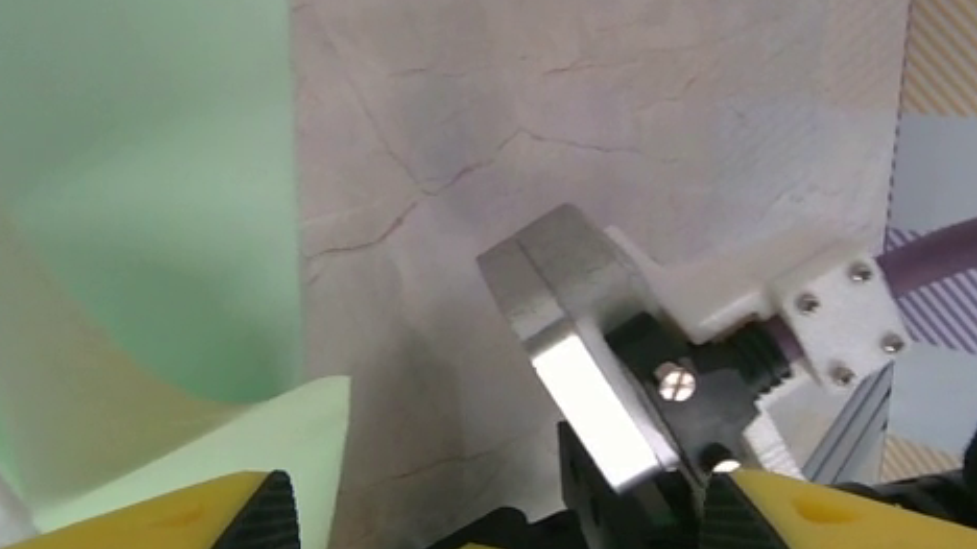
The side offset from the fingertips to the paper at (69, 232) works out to 62 millimetres to the left.
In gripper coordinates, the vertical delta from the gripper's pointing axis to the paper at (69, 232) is 16 millimetres up.
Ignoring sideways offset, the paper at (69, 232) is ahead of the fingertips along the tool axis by 37 millimetres.
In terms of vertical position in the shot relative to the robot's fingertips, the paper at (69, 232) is further up.
